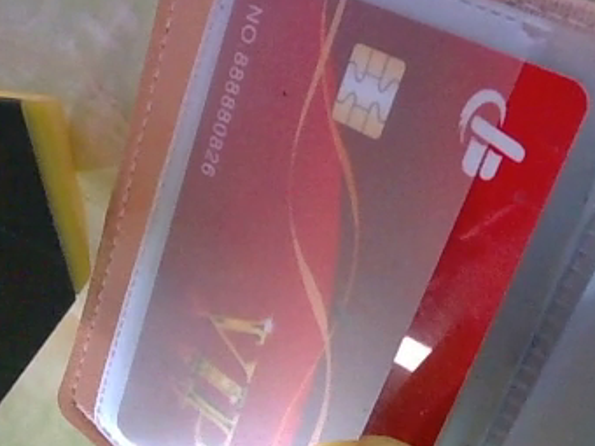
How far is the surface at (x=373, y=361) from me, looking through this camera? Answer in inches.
3.8 inches
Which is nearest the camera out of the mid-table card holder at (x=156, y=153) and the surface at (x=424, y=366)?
The surface at (x=424, y=366)
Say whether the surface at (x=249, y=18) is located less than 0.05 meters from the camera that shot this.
No
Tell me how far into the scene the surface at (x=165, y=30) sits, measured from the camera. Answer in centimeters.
11.7 centimeters
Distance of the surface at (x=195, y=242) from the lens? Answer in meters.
0.115 meters
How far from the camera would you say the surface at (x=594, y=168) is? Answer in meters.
0.078 meters
